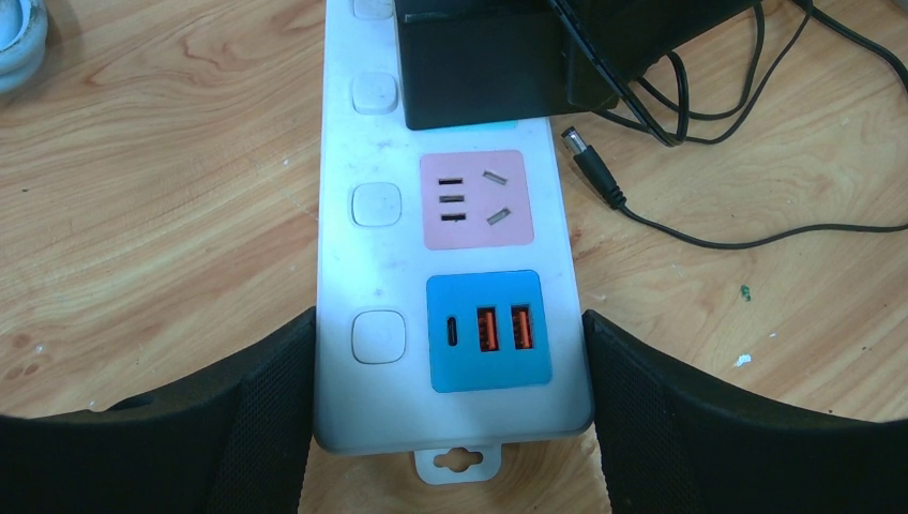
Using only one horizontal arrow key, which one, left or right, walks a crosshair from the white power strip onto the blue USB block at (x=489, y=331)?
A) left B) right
B
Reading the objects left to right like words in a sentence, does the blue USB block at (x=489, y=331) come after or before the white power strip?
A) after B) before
A
